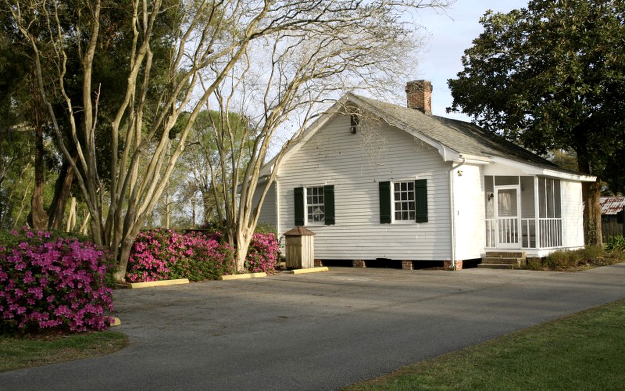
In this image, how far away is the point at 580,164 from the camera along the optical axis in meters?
25.0

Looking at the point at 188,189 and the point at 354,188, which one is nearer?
the point at 354,188

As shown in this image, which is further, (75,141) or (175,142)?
(175,142)

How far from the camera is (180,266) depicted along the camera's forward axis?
16031 mm

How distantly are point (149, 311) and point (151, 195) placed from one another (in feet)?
16.9

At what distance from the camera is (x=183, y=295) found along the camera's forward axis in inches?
529

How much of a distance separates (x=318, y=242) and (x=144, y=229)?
23.7 ft

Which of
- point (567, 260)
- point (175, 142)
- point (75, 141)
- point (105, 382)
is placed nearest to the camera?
point (105, 382)

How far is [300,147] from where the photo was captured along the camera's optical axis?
22.6 meters

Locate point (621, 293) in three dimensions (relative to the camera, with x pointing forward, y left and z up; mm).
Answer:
(12891, -6215, -1976)

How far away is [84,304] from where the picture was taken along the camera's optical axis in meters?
8.99

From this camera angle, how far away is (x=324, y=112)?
18734 millimetres

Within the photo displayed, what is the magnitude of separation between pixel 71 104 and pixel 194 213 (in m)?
30.3

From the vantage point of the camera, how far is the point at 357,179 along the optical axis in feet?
69.8

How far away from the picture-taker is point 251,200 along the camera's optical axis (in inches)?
712

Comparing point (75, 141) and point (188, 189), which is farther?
point (188, 189)

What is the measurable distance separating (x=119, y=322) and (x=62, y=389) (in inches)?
156

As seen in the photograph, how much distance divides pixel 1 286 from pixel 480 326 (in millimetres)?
6604

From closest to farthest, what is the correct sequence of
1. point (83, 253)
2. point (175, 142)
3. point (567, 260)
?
point (83, 253), point (567, 260), point (175, 142)

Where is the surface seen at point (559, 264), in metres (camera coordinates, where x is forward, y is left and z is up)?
(18.67, -7.20, -2.02)

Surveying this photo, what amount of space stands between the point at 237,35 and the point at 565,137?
12.8 meters

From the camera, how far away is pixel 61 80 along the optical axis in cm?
1609

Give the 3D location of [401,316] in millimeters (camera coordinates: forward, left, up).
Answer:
(10359, -1434, -1952)
